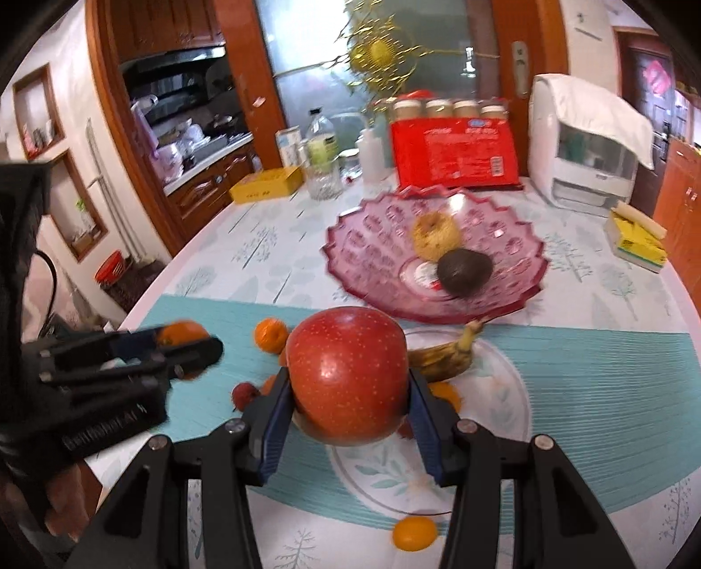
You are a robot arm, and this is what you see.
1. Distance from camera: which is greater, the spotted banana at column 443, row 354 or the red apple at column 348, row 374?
spotted banana
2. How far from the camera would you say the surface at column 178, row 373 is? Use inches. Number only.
4.4
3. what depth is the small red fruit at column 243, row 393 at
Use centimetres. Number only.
23.9
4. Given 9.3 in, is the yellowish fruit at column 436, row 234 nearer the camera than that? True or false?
false
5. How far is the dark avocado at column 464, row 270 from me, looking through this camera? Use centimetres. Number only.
29.3
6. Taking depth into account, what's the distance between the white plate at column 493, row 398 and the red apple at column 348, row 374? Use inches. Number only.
8.0
